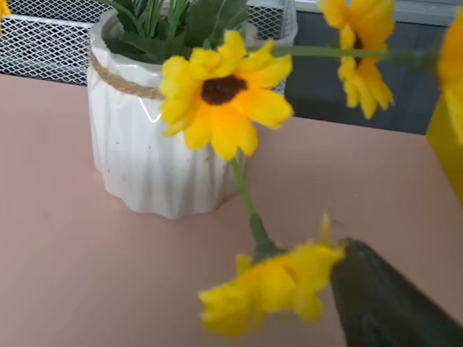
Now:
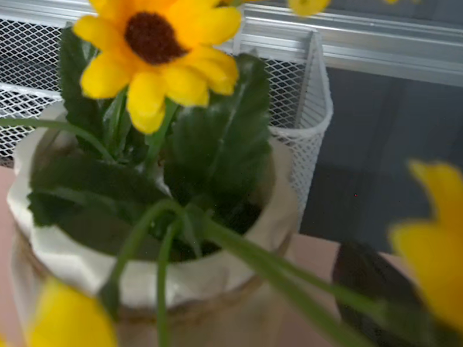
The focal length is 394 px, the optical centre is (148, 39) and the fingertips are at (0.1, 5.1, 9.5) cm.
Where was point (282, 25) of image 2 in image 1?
out of view
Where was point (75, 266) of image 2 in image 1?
[134, 72]
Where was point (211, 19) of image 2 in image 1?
out of view
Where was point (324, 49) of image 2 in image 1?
out of view
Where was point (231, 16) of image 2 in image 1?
out of view
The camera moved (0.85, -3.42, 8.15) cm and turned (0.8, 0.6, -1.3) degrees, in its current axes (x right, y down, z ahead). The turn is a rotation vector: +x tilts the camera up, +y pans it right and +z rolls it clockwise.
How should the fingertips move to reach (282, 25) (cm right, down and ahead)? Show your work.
In image 1: out of view, so can't triangulate
Depth by eye ~ 29.2 cm
Right of the camera ~ 10.0 cm
Down from the camera ~ -0.9 cm
Offset = (right, down, depth) - fingertips = (10.0, -0.9, 29.2) - (0.1, 5.1, 9.5) = (9.9, -6.0, 19.7) cm
Between the fingers? no
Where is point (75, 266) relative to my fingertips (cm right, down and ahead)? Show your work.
In image 1: (134, 72)
Lens distortion: small
Without the rotation = (134, 72) rotated by (-0.8, -0.6, 1.3) degrees = (129, 77)
Shift in y = 77 - 266 = -189 px
Pixels from centre = 77 - 39 = 38 px
Depth = (focal length * move down - pixels from centre * move ahead) / shift = (394 * (-3.42) - 38 * 8.15) / (-189) = (-1347.48 - 309.7) / (-189) = -1657.18 / (-189) = 8.8 cm
Right of the camera ~ -1.6 cm
Down from the camera ~ 4.7 cm
Offset = (right, down, depth) - fingertips = (-1.6, 4.7, 8.8) - (0.1, 5.1, 9.5) = (-1.7, -0.4, -0.7) cm
Between the fingers? yes
